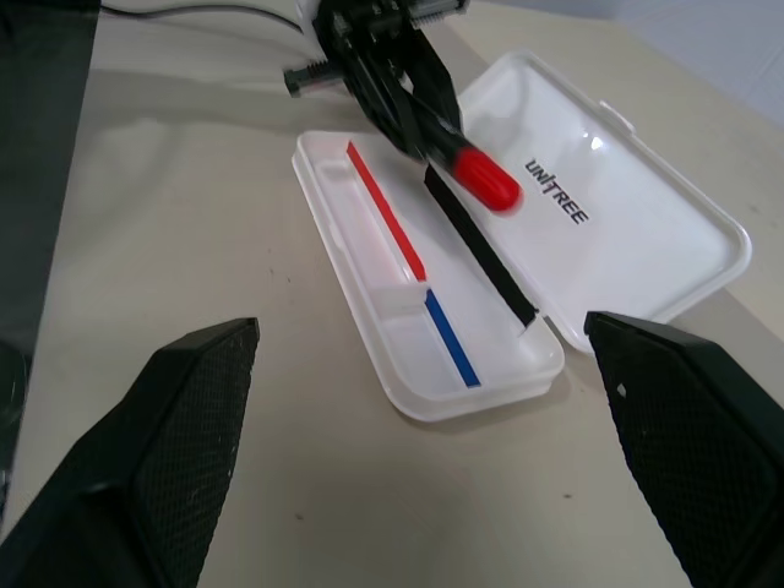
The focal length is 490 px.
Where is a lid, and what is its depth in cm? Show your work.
Position in the image: (614, 233)
Edges: (508, 268), (643, 145)
Span in pixels = sqrt((643 - 508)**2 + (268 - 145)**2) = 183 px
Real span ~ 9.0 cm
Depth = focal length * real span / span in pixels = 490 * 9.0 / 183 = 24.1 cm
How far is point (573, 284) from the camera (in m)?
0.25
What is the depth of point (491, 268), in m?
0.27
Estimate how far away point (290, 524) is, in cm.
16.3
